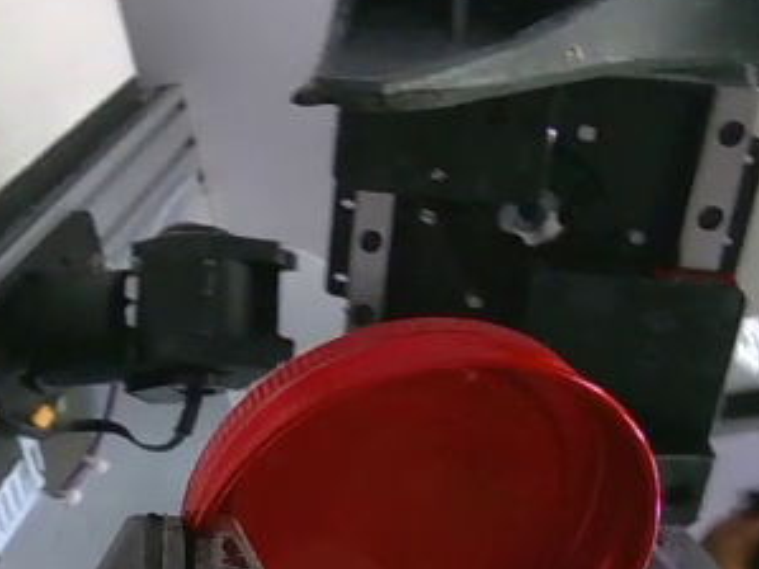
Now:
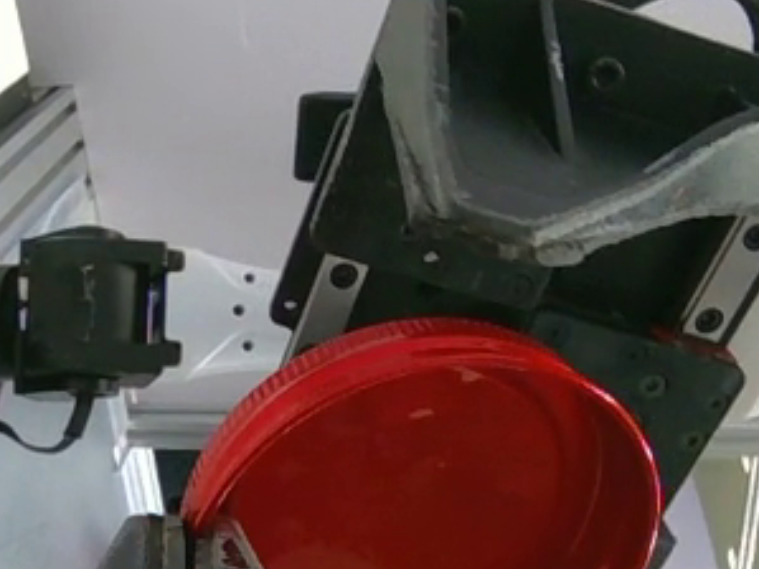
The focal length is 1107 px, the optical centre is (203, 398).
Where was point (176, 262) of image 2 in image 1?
[289, 262]
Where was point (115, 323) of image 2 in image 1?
[225, 319]
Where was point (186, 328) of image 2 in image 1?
[297, 327]
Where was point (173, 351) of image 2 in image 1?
[286, 348]
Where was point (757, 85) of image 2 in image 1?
moved
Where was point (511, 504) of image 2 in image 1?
moved
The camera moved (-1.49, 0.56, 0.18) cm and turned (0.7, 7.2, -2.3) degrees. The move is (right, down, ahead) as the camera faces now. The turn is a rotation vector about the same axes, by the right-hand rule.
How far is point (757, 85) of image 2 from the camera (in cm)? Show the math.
In image 1: it moved, so can't triangulate
Estimated depth: about 21.2 cm
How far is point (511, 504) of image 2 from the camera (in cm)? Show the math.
In image 1: it moved, so can't triangulate
Estimated depth: about 16.1 cm
